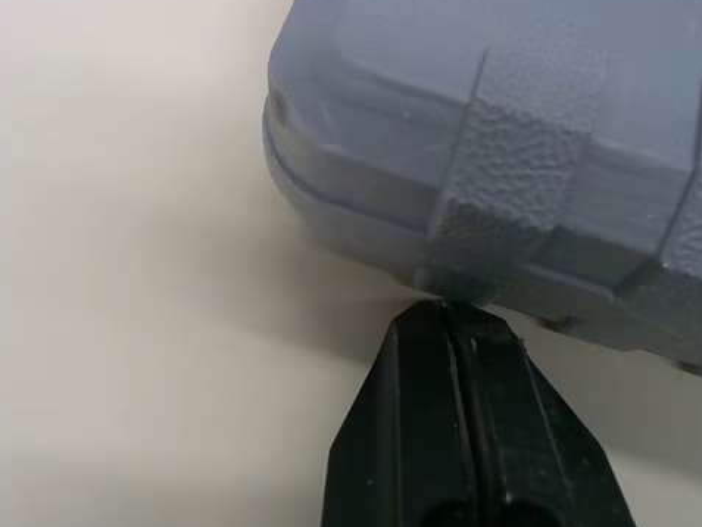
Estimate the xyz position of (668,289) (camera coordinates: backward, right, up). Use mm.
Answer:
(-61, 35, -3)

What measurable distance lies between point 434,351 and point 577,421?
0.71 inches

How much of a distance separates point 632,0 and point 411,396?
0.160 feet

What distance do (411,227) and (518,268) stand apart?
1.3cm

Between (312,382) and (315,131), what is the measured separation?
0.049 m

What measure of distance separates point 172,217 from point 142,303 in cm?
1.6

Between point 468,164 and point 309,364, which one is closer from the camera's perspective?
point 468,164

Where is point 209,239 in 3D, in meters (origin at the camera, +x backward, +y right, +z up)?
(-0.103, -0.024, 0.004)

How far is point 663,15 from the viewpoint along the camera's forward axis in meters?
0.059

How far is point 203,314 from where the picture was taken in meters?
0.100

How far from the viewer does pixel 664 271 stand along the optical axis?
5.9cm

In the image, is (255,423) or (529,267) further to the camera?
(255,423)

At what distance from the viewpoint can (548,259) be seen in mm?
64

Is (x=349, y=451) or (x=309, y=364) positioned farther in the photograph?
(x=309, y=364)

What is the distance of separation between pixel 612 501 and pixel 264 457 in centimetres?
5.5

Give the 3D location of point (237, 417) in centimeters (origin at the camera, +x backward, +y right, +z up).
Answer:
(-9.6, -1.8, -2.5)

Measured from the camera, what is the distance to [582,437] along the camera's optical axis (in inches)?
2.45

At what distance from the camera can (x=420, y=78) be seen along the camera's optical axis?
58 millimetres

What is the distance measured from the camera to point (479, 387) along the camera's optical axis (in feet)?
0.207

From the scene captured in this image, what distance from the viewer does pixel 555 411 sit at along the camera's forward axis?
0.209 ft

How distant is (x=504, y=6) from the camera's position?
0.059 meters
